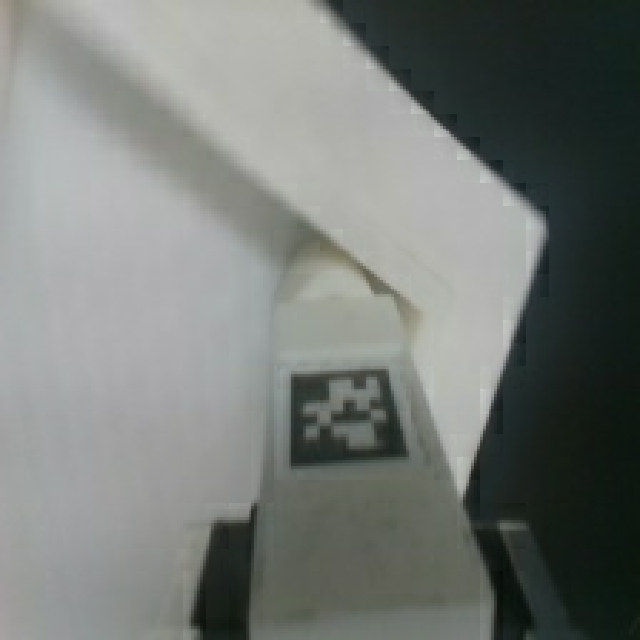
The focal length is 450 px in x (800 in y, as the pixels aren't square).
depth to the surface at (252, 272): 144 millimetres.
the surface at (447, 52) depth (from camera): 142 millimetres.
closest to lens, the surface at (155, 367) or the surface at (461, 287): The surface at (461, 287).
